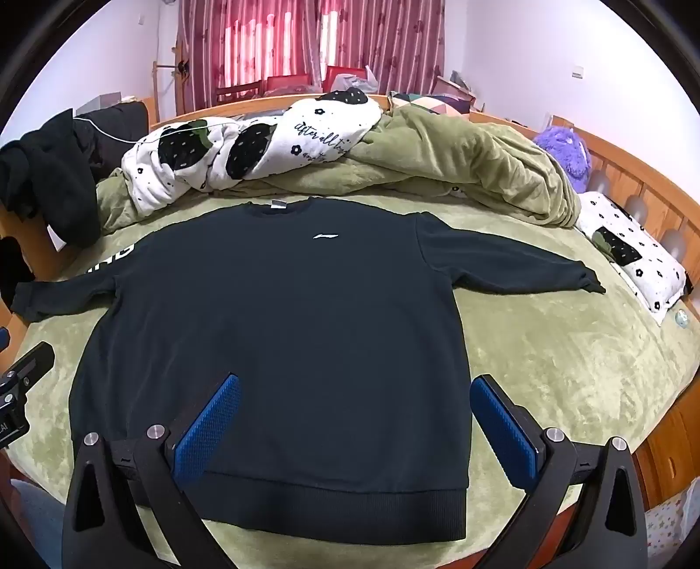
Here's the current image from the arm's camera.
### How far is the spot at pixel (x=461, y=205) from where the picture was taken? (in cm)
68.5 centimetres

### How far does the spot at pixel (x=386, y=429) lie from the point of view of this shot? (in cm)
24.5 centimetres

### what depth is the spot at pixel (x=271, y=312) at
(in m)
0.360 metres

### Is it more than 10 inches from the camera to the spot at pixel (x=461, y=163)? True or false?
True

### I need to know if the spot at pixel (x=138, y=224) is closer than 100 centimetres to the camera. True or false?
True

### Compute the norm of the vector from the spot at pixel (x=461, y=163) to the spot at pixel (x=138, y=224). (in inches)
35.8 inches

